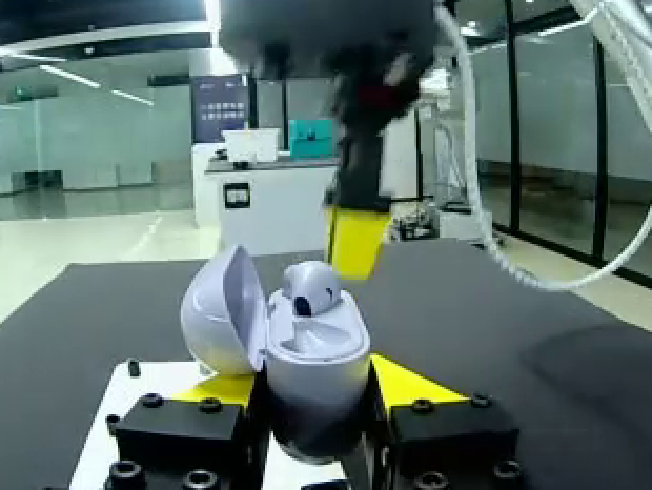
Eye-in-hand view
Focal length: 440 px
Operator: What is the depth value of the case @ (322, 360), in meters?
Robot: The camera is separated from the case @ (322, 360) by 0.099m.
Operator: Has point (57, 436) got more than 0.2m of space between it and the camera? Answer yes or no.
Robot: yes
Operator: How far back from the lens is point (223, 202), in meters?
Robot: Seen from the camera, point (223, 202) lies at a depth of 2.430m.
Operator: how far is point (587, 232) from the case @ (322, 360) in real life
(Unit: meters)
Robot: The Euclidean distance from the case @ (322, 360) to point (587, 232) measures 3.084m.
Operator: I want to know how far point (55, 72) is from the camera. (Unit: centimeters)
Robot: The camera is separated from point (55, 72) by 399.0cm.
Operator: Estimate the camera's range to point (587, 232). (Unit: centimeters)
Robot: Seen from the camera, point (587, 232) lies at a depth of 262.6cm.
